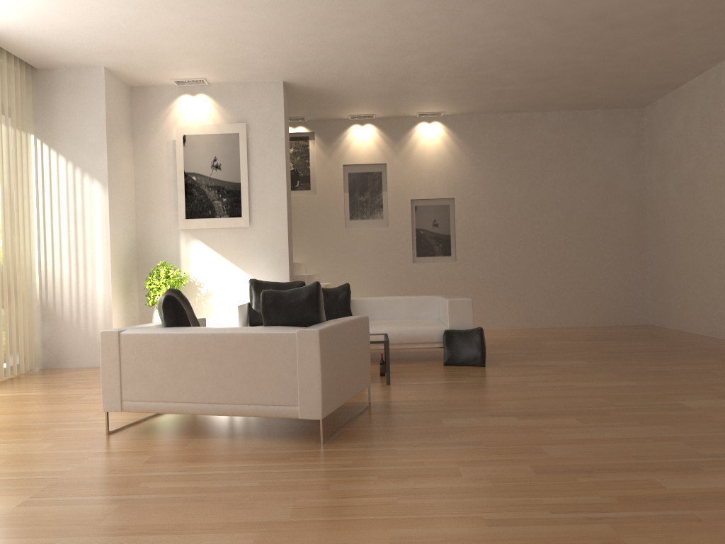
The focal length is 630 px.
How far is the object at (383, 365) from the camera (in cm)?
655.3
